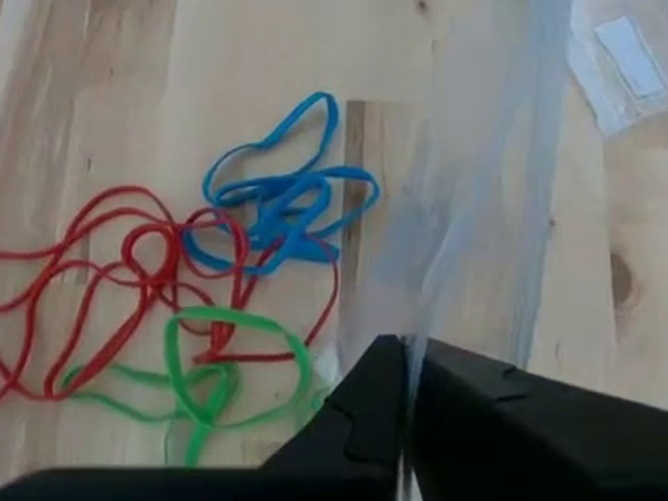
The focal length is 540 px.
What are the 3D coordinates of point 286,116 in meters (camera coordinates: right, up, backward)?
(-0.024, 0.066, -0.267)

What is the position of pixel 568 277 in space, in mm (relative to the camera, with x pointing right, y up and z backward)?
(112, -13, -253)

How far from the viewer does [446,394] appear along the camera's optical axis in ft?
0.251

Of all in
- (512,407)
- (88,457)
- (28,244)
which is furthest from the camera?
(28,244)

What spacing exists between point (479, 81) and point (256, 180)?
0.414ft

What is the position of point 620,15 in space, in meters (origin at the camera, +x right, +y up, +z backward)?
(0.155, 0.127, -0.287)

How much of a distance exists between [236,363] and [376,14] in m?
0.192

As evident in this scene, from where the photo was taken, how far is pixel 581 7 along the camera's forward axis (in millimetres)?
287

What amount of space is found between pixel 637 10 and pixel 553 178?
112 millimetres

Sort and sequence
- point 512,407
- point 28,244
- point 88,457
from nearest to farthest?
point 512,407 < point 88,457 < point 28,244

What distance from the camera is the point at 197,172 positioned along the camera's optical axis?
25.9cm

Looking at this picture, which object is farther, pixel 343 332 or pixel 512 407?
pixel 343 332

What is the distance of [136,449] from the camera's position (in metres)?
0.229

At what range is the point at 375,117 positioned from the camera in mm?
269

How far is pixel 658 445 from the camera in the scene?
0.158 feet

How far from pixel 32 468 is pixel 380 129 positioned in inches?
8.63

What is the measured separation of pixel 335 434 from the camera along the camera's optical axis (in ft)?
0.212

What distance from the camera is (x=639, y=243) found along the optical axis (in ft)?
0.847

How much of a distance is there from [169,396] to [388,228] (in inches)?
4.94

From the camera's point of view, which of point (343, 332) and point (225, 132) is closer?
point (343, 332)

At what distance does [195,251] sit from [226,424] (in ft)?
0.259

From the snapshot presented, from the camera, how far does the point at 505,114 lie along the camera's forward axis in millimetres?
272

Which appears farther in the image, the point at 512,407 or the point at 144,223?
the point at 144,223
